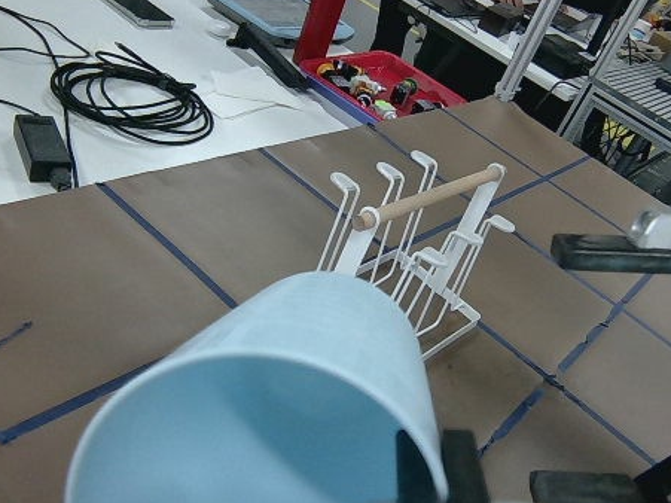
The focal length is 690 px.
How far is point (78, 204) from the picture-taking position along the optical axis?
0.725 m

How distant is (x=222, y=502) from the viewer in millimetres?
198

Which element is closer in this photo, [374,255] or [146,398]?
[146,398]

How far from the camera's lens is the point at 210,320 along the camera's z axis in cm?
65.8

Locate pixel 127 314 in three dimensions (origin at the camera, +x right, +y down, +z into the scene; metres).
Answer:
(-0.183, 0.055, 0.630)

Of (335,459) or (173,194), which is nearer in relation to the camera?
(335,459)

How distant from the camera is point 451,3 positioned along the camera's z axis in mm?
2186

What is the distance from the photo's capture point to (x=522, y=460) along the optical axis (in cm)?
64.7

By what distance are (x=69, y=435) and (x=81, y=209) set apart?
0.275 m

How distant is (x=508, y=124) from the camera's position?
1.339 m

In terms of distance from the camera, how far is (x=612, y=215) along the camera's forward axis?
1165mm

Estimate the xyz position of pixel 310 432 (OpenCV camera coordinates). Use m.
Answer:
(-0.008, 0.056, 0.218)

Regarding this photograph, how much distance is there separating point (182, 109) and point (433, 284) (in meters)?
0.522

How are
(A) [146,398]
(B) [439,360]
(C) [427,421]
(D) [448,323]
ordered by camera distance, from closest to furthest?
(C) [427,421] → (A) [146,398] → (B) [439,360] → (D) [448,323]

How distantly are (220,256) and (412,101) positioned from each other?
2.667 ft

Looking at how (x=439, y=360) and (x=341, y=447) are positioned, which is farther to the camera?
(x=439, y=360)

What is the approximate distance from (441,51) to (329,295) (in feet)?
7.114

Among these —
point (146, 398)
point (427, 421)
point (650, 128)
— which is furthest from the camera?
point (650, 128)

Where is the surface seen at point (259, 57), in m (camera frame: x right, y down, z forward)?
(-0.149, -0.382, 1.361)

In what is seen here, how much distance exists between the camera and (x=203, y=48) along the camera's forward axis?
1.312 metres

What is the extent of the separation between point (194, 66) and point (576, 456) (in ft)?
3.008

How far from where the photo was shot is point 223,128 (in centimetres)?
110.3

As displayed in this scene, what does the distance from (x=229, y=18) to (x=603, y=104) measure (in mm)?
1060
